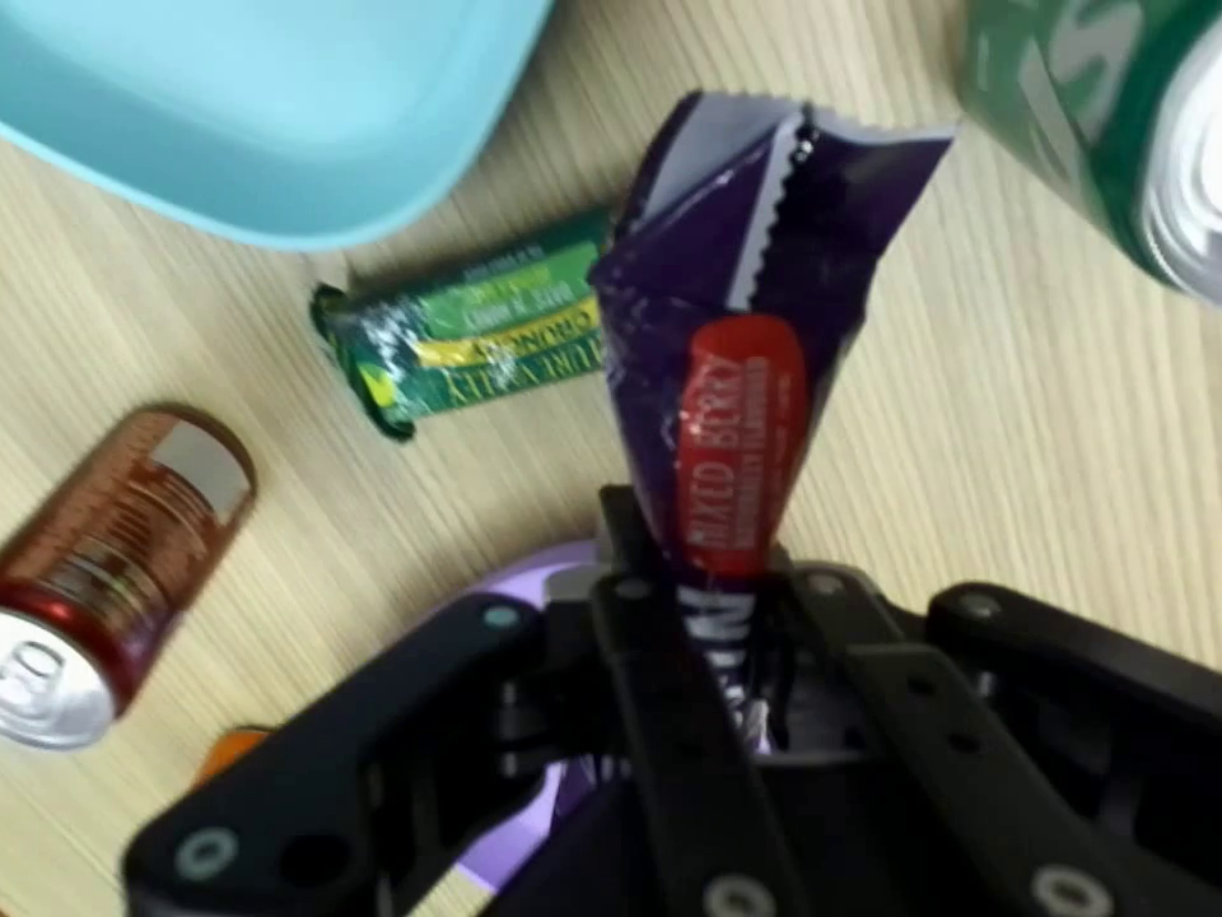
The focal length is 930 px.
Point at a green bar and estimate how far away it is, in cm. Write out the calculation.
Pixel: (499, 320)
Opposite edges: (460, 262), (499, 397)
Apparent size = √((499 − 460)² + (397 − 262)²) = 141 px
Actual size ≈ 4.1 cm
Distance from the camera = focal length × actual size / apparent size = 930 × 4.1 / 141 = 27.0 cm
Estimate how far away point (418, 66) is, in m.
0.248
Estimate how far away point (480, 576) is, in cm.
34.4
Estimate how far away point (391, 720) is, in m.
0.100
